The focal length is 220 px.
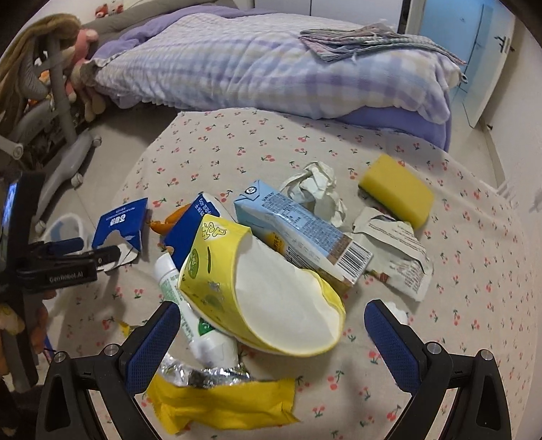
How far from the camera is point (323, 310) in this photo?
11.4 centimetres

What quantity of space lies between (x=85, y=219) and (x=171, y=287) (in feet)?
2.66

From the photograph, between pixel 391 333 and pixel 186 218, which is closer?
pixel 391 333

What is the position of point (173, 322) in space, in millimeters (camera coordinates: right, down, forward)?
(-49, 49, 93)

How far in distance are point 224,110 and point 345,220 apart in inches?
11.52

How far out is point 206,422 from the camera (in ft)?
0.38

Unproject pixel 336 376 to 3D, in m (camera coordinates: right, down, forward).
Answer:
(0.056, 0.131, 0.146)

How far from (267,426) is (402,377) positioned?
0.14 meters

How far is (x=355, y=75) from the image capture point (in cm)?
23.1

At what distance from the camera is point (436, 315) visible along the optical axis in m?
0.17

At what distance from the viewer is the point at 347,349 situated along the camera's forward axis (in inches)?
6.22

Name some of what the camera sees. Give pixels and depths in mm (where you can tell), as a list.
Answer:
- pale blue milk carton (297, 231): 163 mm
- crushed yellow paper bowl (272, 292): 101 mm
- white tube (193, 310): 147 mm
- yellow sponge (396, 192): 209 mm
- yellow wrapper (222, 402): 114 mm
- white wad (396, 313)

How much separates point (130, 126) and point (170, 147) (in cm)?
98.6

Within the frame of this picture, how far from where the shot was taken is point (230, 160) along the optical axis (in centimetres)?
28.2

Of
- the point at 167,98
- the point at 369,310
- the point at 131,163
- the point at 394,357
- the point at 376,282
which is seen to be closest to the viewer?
the point at 394,357

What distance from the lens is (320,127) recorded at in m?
0.32

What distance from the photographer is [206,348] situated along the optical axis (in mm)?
133

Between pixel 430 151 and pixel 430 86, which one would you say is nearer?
pixel 430 86
